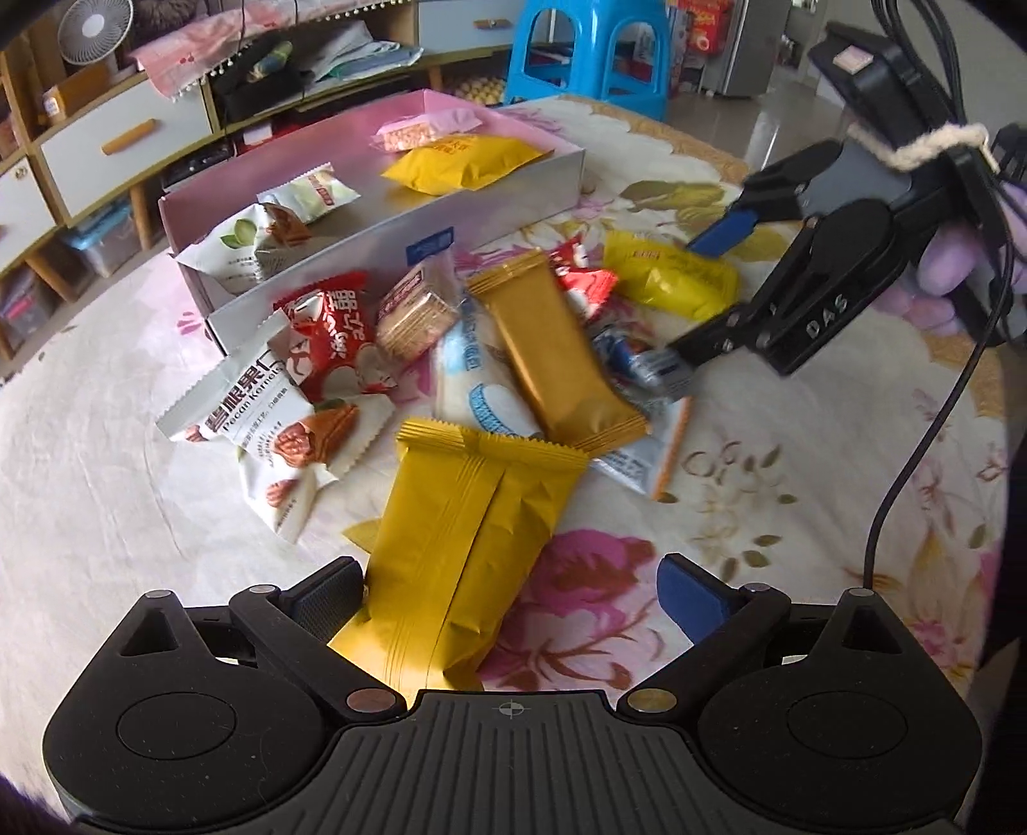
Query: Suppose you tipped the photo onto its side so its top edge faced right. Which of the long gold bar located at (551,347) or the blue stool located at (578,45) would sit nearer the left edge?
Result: the long gold bar
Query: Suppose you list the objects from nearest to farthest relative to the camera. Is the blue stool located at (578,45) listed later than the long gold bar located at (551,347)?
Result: yes
